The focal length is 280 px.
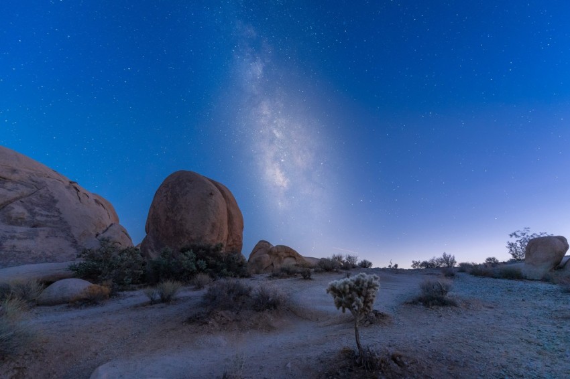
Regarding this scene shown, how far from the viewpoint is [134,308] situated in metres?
8.82

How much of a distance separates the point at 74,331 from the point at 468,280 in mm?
17455

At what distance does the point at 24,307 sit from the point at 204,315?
5.15 meters

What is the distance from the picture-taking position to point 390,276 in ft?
55.6

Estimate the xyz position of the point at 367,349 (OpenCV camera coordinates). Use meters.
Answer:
(1.28, 2.49, 4.43)

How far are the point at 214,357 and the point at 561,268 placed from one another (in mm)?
18787

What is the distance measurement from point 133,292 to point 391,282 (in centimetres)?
1214

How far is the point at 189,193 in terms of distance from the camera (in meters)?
18.1

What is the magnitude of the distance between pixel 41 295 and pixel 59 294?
525 millimetres

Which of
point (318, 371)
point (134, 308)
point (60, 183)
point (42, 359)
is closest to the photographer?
point (318, 371)

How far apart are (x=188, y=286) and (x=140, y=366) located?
7.30 m

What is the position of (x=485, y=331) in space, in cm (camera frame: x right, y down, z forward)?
(418, 298, 593)

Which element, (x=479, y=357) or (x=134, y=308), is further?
(x=134, y=308)

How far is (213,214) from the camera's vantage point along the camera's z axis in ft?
59.5

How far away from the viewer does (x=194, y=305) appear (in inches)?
338

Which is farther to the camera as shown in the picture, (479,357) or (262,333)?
(262,333)

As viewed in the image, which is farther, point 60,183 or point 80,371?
point 60,183

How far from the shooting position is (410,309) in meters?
8.16

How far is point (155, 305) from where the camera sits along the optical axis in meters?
9.20

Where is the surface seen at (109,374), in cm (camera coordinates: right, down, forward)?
(-286, 302, 463)

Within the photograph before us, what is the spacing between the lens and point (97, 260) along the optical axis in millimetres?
11875

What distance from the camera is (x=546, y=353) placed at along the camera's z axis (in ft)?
15.6

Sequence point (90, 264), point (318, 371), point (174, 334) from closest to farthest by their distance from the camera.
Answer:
point (318, 371), point (174, 334), point (90, 264)
